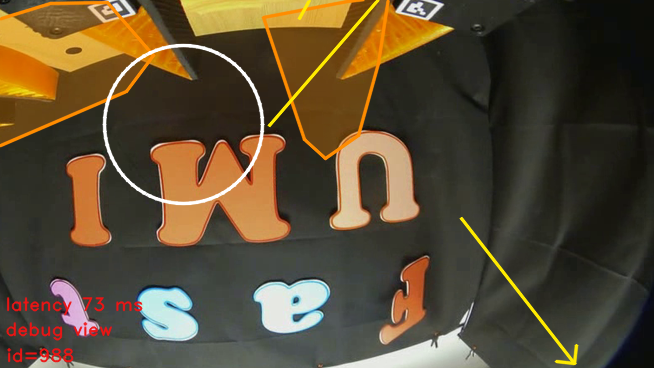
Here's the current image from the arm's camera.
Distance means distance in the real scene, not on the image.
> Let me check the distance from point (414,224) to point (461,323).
661 mm.
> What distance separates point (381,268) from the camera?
862 mm.
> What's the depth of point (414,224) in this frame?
872 mm.
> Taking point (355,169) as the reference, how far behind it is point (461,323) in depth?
177 mm.
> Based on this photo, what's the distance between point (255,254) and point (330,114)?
509 mm.
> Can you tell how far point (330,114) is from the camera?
756 mm.
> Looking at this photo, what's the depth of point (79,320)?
543 mm.
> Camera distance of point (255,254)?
735 mm.
